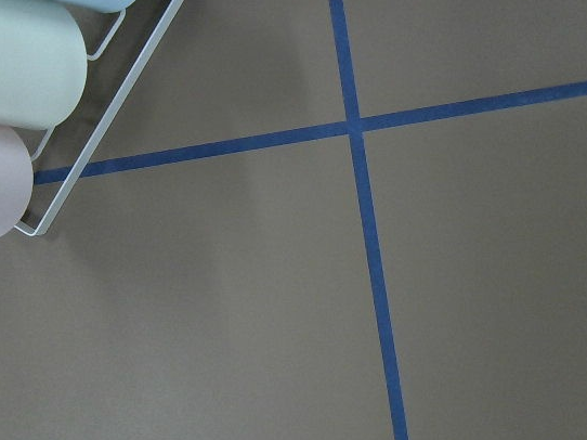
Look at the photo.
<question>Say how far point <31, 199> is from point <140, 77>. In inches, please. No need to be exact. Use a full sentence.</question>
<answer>The distance from point <31, 199> to point <140, 77> is 5 inches.</answer>
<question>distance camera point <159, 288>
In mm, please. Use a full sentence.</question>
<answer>Relative to the camera, point <159, 288> sits at a depth of 379 millimeters.</answer>
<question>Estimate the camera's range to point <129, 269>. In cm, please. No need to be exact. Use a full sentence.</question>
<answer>In camera coordinates, point <129, 269> has a depth of 38 centimeters.</answer>
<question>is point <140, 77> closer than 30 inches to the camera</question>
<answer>yes</answer>
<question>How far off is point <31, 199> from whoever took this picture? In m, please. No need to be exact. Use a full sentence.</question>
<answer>The camera is separated from point <31, 199> by 0.38 meters.</answer>
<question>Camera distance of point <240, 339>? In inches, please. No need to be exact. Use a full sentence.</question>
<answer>From the viewpoint of this photo, point <240, 339> is 15 inches away.</answer>
